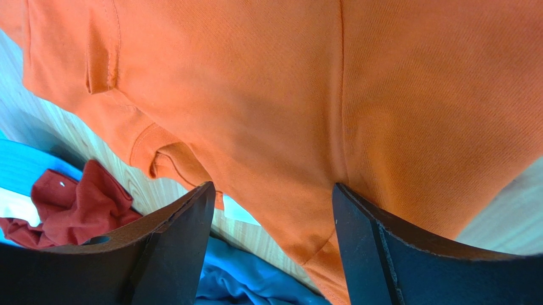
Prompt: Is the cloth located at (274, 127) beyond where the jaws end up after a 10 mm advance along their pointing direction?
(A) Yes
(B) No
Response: (A) Yes

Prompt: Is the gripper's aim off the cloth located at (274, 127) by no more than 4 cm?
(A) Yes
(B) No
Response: (A) Yes

